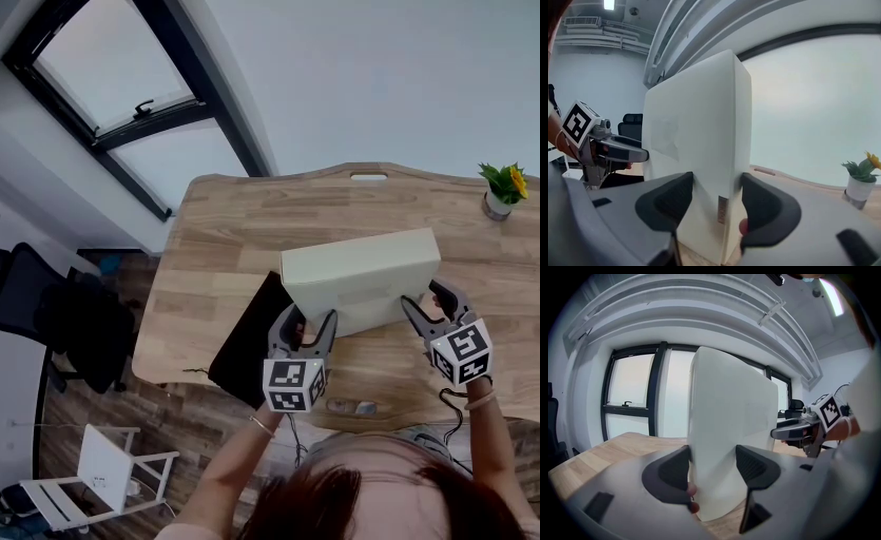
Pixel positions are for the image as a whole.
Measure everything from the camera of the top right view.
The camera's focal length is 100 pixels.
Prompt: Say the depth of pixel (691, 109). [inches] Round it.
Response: around 4 inches

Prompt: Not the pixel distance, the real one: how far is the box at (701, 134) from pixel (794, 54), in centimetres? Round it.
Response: around 106 centimetres

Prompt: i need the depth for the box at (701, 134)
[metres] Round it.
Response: around 0.10 metres

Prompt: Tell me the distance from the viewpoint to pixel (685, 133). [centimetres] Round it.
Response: around 11 centimetres

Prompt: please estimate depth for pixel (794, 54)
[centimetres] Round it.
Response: around 56 centimetres

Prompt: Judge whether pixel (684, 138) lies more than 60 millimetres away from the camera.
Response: yes

